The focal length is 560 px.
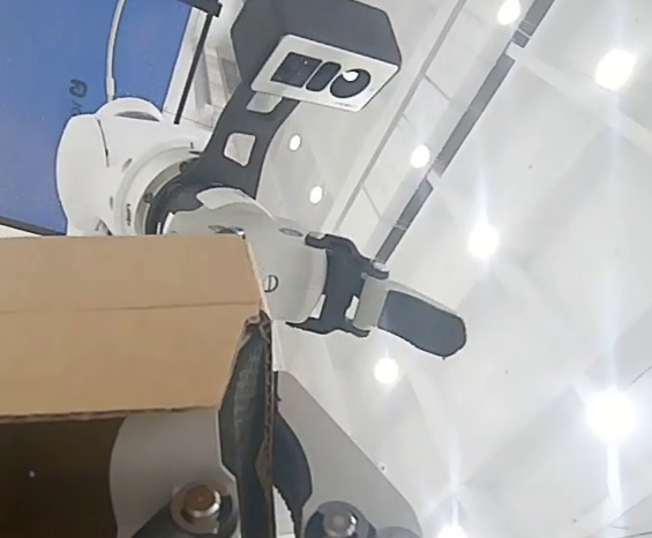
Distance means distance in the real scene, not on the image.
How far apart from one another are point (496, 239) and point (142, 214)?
5.718 m

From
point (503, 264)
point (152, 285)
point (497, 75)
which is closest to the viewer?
point (152, 285)

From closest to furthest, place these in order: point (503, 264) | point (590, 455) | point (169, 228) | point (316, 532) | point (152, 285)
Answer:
point (316, 532), point (152, 285), point (169, 228), point (590, 455), point (503, 264)

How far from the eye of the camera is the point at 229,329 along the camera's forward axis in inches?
4.42

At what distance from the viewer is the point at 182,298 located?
12.7cm

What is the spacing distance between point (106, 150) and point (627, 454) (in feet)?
16.335

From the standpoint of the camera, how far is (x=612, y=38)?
5.248 metres

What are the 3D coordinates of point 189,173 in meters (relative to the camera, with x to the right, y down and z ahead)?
(-0.073, -0.051, 0.305)

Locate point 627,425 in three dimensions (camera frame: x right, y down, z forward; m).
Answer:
(2.399, 1.228, 4.421)

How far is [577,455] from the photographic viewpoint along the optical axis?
462.8 centimetres

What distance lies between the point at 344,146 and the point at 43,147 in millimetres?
4902

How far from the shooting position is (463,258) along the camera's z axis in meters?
5.997

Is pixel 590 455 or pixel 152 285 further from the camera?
pixel 590 455

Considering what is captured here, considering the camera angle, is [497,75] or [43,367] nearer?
[43,367]

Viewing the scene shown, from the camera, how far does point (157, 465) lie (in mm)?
88

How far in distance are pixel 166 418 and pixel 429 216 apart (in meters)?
6.539

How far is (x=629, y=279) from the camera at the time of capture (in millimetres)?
4685

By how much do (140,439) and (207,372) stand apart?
0.016 metres

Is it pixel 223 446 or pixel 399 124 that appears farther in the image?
pixel 399 124

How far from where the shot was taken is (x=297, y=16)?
232 mm

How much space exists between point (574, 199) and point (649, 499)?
2.586 m

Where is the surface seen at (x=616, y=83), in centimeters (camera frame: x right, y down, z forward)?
(240.8, -151.5, 512.1)

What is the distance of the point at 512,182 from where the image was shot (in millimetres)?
5739
